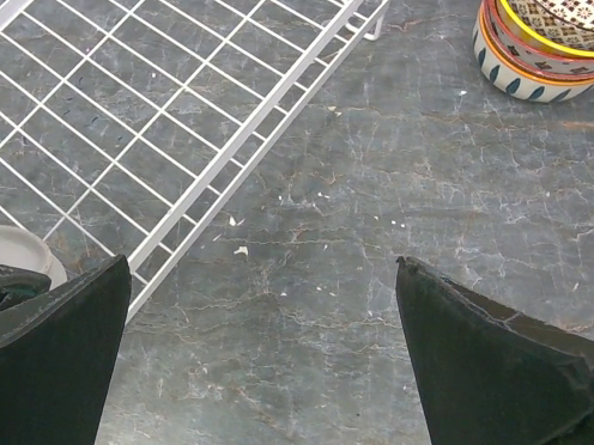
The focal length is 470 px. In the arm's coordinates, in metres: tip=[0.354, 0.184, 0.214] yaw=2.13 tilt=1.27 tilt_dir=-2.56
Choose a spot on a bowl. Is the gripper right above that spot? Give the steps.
Bowl: at (515, 23)
Going straight down, the gripper lands at: (282, 344)
Error right in the image ≈ 0.159 m
Error up in the image ≈ 0.190 m
Image right, in the arm's axes = (cos(yaw), sin(yaw)) = (cos(2.13), sin(2.13)) = (-0.531, 0.848)
Image up, in the arm's axes = (-sin(yaw), cos(yaw)) = (-0.848, -0.531)
Move = error right × image right + error up × image up = 0.159 × (-0.531, 0.848) + 0.190 × (-0.848, -0.531) = (-0.246, 0.034) m
Target = tip + move = (0.354, 0.184) + (-0.246, 0.034) = (0.108, 0.218) m
Length of the move = √((-0.246)² + 0.034²) = 0.248 m
Lined up (within 0.02 m)? 0.248 ≥ 0.02, so no
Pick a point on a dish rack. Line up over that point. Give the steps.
Dish rack: at (105, 110)
Going straight down, the gripper lands at: (282, 344)
Error right in the image ≈ -0.150 m
Error up in the image ≈ 0.200 m
Image right, in the arm's axes = (cos(yaw), sin(yaw)) = (cos(2.13), sin(2.13)) = (-0.531, 0.848)
Image up, in the arm's axes = (-sin(yaw), cos(yaw)) = (-0.848, -0.531)
Move = error right × image right + error up × image up = -0.150 × (-0.531, 0.848) + 0.200 × (-0.848, -0.531) = (-0.090, -0.233) m
Target = tip + move = (0.354, 0.184) + (-0.090, -0.233) = (0.264, -0.049) m
Length of the move = √((-0.090)² + (-0.233)²) = 0.250 m
Already lined up (within 0.02 m)? 0.250 ≥ 0.02, so no
